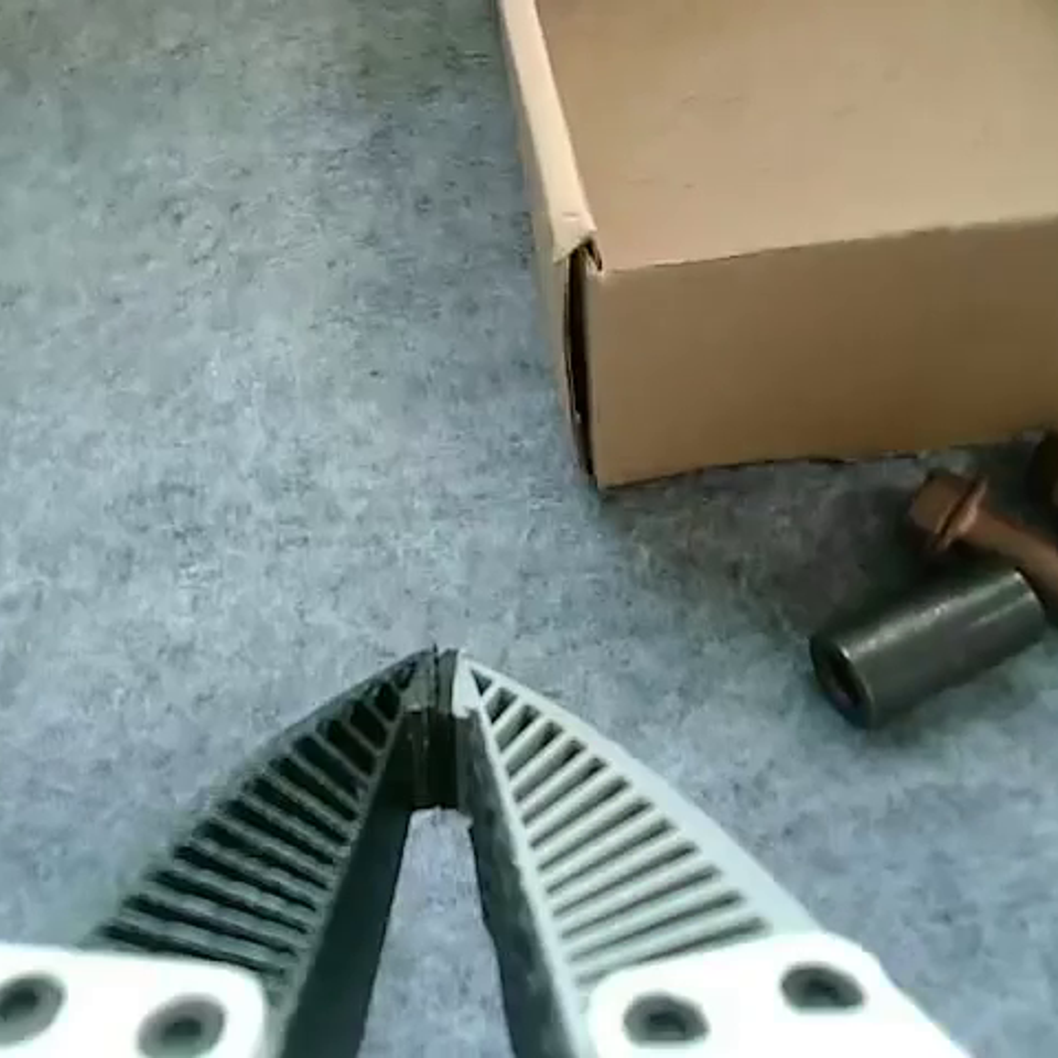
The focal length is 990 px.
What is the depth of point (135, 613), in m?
0.198
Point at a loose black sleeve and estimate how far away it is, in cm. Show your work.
Position in the image: (926, 640)
Edge pixels: (822, 693), (1028, 587)
Size in pixels = √((1028 - 822)² + (693 - 587)²) = 232 px
Real size ≈ 3.7 cm
Depth = focal length × real size / size in pixels = 990 × 3.7 / 232 = 15.8 cm
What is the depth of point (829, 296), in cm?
15.4
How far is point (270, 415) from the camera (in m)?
0.219
